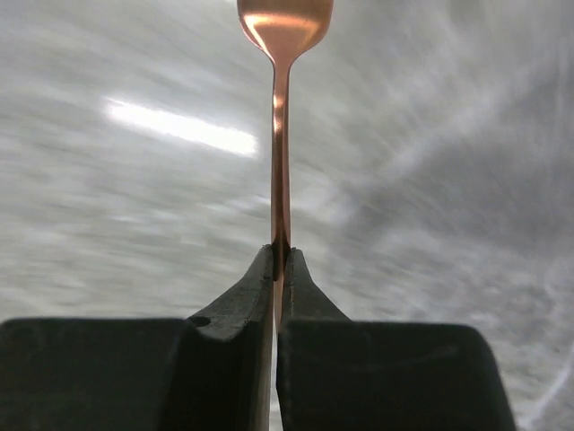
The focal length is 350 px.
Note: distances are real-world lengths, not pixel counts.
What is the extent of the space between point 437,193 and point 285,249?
0.265ft

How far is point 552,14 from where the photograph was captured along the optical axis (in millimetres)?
128

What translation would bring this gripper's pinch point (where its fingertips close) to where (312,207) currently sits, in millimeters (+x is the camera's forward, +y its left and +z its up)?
(37, -15, 22)

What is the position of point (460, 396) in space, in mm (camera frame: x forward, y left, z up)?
(29, -14, -15)

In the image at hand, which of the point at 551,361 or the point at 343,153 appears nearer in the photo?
the point at 343,153

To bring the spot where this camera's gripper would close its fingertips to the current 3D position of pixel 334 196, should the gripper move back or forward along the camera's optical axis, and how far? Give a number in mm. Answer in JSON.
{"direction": "forward", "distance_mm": 31}

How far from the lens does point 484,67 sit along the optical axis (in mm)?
140

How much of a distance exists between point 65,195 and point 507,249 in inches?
10.16

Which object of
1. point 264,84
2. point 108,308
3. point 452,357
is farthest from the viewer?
point 108,308

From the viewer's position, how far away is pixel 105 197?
217mm

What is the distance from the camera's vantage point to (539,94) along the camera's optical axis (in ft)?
0.457

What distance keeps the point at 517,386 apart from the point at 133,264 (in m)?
0.254

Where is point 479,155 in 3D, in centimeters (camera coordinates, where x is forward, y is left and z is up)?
(15.5, -8.2, 2.6)

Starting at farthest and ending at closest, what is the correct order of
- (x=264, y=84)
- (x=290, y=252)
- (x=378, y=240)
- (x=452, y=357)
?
(x=378, y=240), (x=264, y=84), (x=290, y=252), (x=452, y=357)

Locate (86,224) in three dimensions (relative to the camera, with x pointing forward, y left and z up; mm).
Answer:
(230, 136, -7)

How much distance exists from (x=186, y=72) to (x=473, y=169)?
142 millimetres

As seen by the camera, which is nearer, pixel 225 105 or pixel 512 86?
pixel 512 86

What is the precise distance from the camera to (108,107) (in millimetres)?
187

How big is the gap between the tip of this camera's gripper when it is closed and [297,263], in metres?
0.028

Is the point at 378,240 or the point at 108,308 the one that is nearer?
the point at 378,240

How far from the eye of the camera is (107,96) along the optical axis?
0.185 meters

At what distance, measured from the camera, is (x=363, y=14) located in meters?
0.141

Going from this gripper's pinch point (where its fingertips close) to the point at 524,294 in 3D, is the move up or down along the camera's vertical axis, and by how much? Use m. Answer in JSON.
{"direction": "down", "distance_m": 0.023}

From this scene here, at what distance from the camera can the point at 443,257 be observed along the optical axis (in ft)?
0.596

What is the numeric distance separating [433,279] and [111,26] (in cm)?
20.6

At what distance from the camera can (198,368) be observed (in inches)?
1.52

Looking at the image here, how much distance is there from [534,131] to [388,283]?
101 mm
